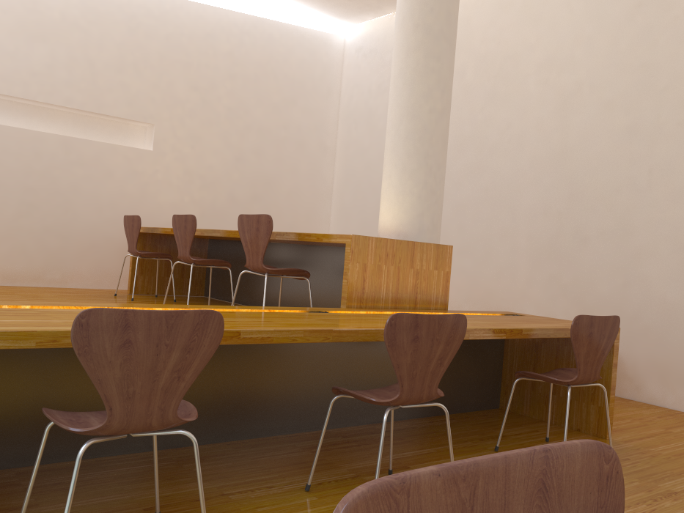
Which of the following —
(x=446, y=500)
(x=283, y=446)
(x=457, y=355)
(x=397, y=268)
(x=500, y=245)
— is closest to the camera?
(x=446, y=500)

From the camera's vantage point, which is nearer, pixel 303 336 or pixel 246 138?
pixel 303 336

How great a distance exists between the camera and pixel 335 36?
7.69 m

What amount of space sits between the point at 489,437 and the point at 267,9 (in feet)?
18.4

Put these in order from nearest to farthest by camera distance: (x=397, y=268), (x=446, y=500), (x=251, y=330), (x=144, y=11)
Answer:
(x=446, y=500) < (x=251, y=330) < (x=397, y=268) < (x=144, y=11)

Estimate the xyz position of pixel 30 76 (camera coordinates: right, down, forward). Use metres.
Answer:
(-2.73, -1.58, 5.73)

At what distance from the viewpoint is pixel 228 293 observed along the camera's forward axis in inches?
232

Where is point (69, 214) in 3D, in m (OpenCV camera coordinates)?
(-2.50, -0.39, 5.98)

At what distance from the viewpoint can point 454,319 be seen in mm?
2278

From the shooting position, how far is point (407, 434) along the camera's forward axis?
3.27 meters

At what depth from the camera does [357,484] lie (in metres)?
2.49

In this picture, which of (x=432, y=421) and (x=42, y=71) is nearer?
(x=432, y=421)

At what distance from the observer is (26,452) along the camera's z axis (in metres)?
2.40

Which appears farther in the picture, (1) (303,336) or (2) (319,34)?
(2) (319,34)

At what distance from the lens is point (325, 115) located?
7663 millimetres

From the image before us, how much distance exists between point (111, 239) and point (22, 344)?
4737mm

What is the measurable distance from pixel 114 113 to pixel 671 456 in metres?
5.36

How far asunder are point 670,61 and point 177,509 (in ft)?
14.6

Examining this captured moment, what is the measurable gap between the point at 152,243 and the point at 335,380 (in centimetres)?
326

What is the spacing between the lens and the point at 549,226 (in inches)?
211

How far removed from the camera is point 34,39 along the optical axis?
5732mm

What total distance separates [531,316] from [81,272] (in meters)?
4.21

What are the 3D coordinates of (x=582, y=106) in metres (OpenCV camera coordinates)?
(1.93, -1.20, 5.18)
